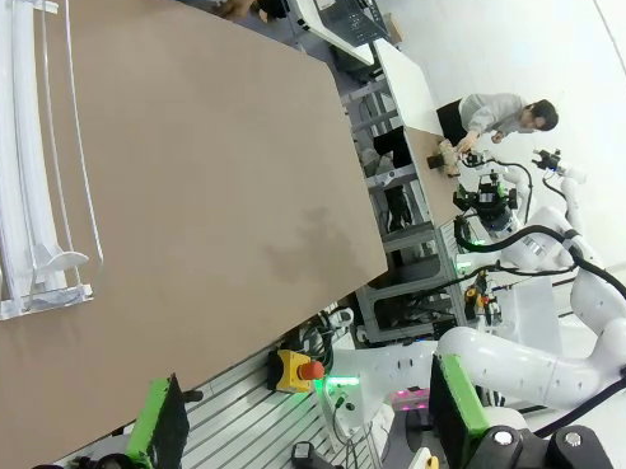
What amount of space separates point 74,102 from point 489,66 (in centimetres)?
396.7

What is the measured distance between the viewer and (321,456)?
0.969 meters

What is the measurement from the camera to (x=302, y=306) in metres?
0.812

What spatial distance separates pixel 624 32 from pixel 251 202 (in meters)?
4.040

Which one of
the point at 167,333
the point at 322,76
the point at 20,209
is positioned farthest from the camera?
the point at 322,76

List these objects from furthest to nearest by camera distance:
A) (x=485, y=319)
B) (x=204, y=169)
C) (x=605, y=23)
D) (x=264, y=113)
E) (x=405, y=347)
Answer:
(x=605, y=23)
(x=485, y=319)
(x=405, y=347)
(x=264, y=113)
(x=204, y=169)

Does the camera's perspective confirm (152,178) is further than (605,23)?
No

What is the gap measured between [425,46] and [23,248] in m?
4.203

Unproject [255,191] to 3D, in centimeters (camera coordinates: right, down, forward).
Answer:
(-9.8, -7.4, 77.7)

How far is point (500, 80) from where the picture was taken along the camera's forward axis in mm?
3687

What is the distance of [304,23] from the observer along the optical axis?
4.075ft

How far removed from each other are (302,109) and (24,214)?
0.720 metres

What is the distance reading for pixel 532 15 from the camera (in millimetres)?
3460

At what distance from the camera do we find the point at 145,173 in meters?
0.568

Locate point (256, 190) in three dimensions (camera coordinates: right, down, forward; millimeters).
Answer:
(-97, -77, 782)

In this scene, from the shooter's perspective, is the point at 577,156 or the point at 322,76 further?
the point at 577,156

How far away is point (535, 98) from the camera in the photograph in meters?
3.565

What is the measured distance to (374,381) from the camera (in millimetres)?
999

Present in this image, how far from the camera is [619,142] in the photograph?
325.1cm

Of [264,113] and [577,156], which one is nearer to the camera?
[264,113]

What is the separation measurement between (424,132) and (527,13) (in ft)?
5.911

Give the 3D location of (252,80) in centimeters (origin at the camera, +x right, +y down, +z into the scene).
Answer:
(-11.6, -30.2, 86.2)

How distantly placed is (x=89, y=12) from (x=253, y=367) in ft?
2.252
